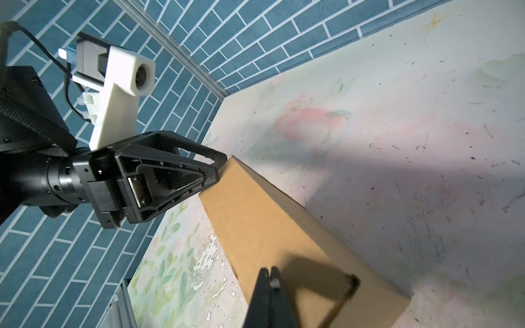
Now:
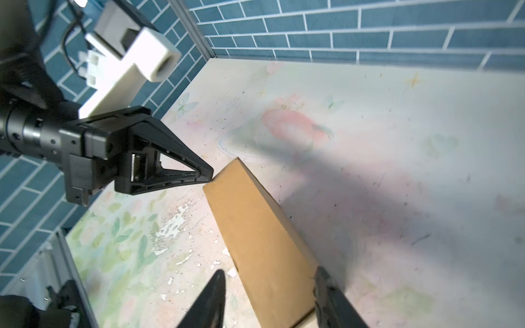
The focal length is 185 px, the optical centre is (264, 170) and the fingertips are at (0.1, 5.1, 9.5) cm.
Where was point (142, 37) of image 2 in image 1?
[111, 56]
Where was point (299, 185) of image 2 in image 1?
[324, 179]
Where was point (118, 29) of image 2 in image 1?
[93, 60]
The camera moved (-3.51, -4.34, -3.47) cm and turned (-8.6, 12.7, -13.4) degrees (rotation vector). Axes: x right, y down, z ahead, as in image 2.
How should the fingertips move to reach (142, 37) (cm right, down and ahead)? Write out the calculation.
Match in image 1: (111, 56)
Lens distortion: small
Corrected for the turn = (111, 56) rotated by (8.6, -12.7, 13.4) degrees = (43, -80)
Parallax in y = -80 - 37 = -117 px
Pixels from centre = -80 - 170 = -250 px
Depth = (focal length * move down - pixels from centre * move ahead) / parallax = (185 * (-4.34) - (-250) * (-3.47)) / (-117) = (-802.9 - 867.5) / (-117) = -1670.4 / (-117) = 14.3 cm
Right of the camera ≈ -9.5 cm
Down from the camera ≈ -9.7 cm
Offset = (right, down, depth) - fingertips = (-9.5, -9.7, 14.3) - (0.1, 5.1, 9.5) = (-9.6, -14.8, 4.8) cm
Would the fingertips close on that exact spot? no
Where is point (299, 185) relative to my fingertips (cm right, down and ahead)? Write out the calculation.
Match in image 1: (324, 179)
Lens distortion: small
Corrected for the turn = (324, 179) rotated by (8.6, -12.7, 13.4) degrees = (281, 160)
Parallax in y = 160 - 185 = -25 px
Pixels from centre = 160 - 170 = -10 px
Depth = (focal length * move down - pixels from centre * move ahead) / parallax = (185 * (-4.34) - (-10) * (-3.47)) / (-25) = (-802.9 - 34.7) / (-25) = -837.6 / (-25) = 33.5 cm
Right of the camera = (x - centre x) * depth / focal length = (299 - 264) * 33.5 / 185 = 6.3 cm
Down from the camera = (y - centre y) * depth / focal length = (185 - 170) * 33.5 / 185 = 2.7 cm
Offset = (right, down, depth) - fingertips = (6.3, 2.7, 33.5) - (0.1, 5.1, 9.5) = (6.2, -2.4, 24.0) cm
Would the fingertips close on that exact spot? no
